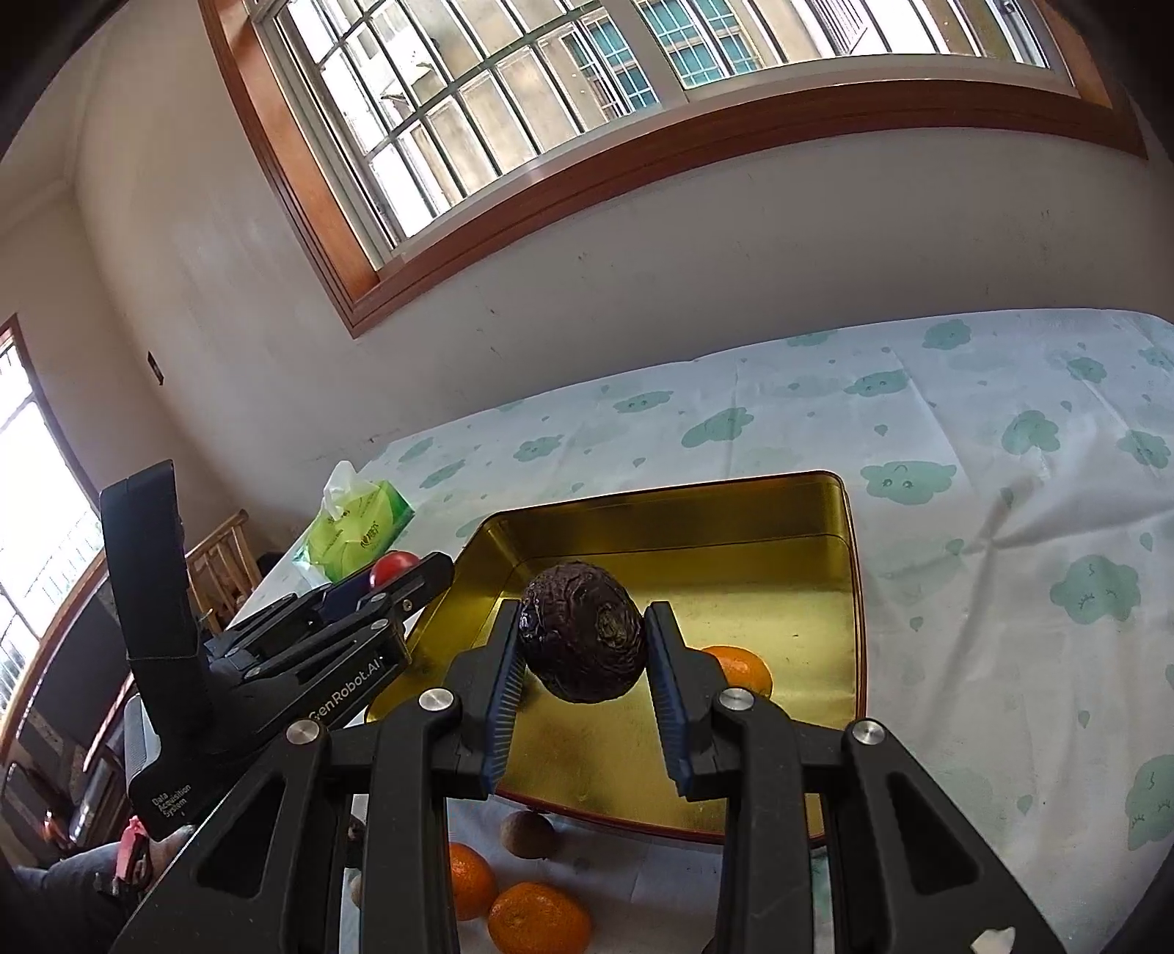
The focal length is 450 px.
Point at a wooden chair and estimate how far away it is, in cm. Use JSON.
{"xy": [221, 562], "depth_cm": 105.5}
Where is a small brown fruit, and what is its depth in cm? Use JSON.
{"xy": [527, 834], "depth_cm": 15.5}
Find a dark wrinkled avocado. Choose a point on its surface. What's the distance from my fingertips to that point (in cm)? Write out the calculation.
Where the fingertips would meet: at (589, 623), depth ≈ 12.9 cm
Dark wrinkled avocado: at (582, 641), depth ≈ 10.1 cm
Forward = object depth − fingertip depth = 10.1 − 12.9 = -2.8 cm
Right of the fingertips ≈ -0.2 cm
Down from the fingertips ≈ -0.4 cm
Distance = √(forward² + right² + down²) = √((-2.8)² + (-0.2)² + (-0.4)²) = 2.8 cm
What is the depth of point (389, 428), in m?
1.027
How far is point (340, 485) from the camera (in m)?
0.430
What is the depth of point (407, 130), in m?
0.696
